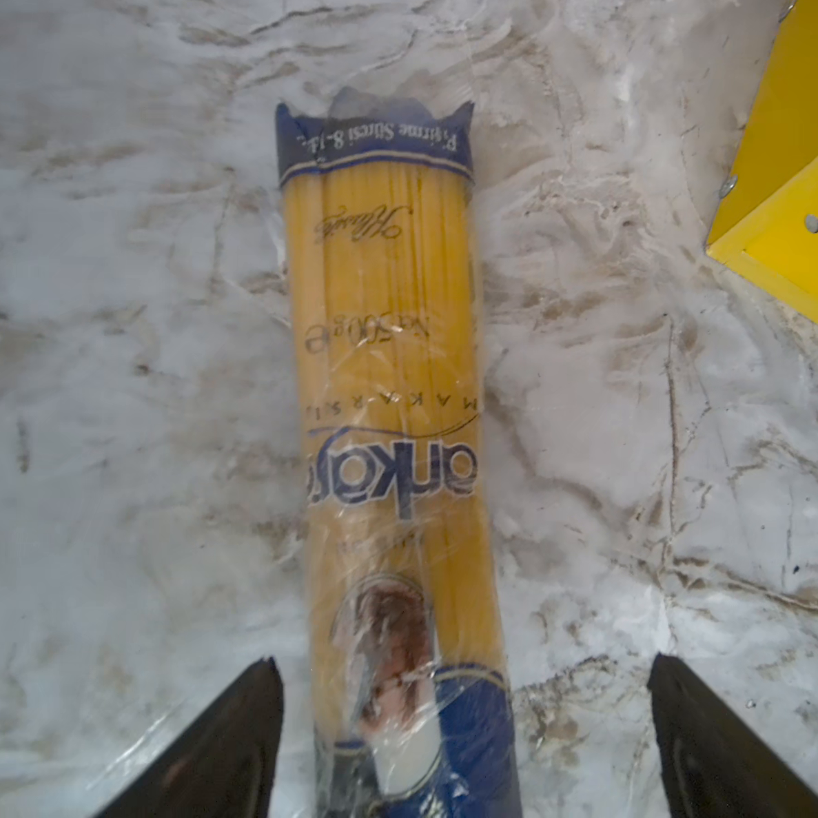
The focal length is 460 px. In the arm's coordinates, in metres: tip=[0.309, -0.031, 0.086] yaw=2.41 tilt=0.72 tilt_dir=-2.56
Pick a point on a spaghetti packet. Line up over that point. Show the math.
Spaghetti packet: at (412, 695)
Going straight down, the gripper lands at: (429, 642)
Offset right in the picture ≈ -0.005 m
Offset up in the picture ≈ -0.014 m
Picture right, in the arm's axes = (cos(yaw), sin(yaw)) = (cos(2.41), sin(2.41)) = (-0.744, 0.668)
Picture up, in the arm's axes = (-sin(yaw), cos(yaw)) = (-0.668, -0.744)
Move = offset right × picture right + offset up × picture up = -0.005 × (-0.744, 0.668) + (-0.014) × (-0.668, -0.744) = (0.013, 0.007) m
Goal = tip + move = (0.309, -0.031) + (0.013, 0.007) = (0.322, -0.024) m
Length of the move = √(0.013² + 0.007²) = 0.015 m
Lined up before moving (within 0.02 m)? 0.015 < 0.02, so yes
